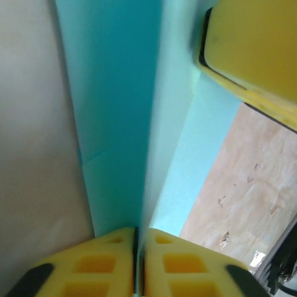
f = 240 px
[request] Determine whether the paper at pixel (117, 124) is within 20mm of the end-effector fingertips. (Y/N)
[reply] N
